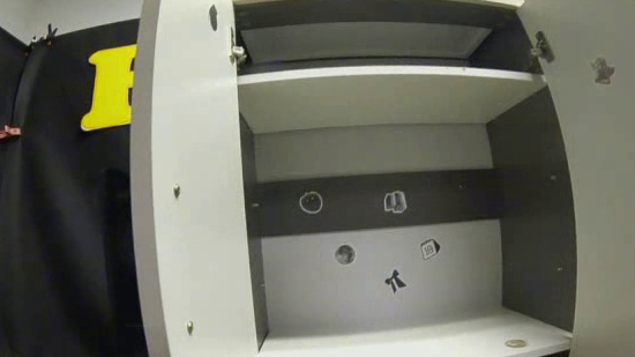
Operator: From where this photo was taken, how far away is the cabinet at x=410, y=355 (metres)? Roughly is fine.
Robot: Approximately 0.46 meters.
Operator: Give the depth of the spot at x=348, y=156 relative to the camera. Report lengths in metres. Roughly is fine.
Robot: Approximately 0.75 meters.
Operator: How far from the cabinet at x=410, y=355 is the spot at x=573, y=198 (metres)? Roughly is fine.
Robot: Approximately 0.36 meters.
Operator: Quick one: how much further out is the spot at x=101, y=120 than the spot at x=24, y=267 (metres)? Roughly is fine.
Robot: Approximately 0.18 meters.
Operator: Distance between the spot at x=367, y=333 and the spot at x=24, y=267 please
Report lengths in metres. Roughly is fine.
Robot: Approximately 0.91 meters.
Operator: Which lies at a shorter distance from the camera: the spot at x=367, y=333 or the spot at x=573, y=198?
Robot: The spot at x=573, y=198.
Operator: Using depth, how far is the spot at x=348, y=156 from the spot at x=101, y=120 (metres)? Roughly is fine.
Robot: Approximately 0.71 meters.
